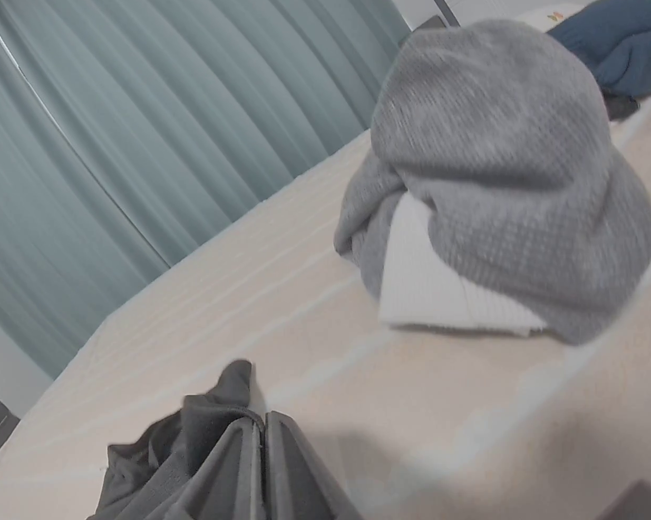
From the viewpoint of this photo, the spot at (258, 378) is 180 mm away.
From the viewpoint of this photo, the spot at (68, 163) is 953 mm away.
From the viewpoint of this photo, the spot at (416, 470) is 90 mm away.
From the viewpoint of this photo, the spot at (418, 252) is 143 mm away.
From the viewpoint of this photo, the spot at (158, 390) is 233 mm away.
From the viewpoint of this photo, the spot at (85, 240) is 1109 mm away.
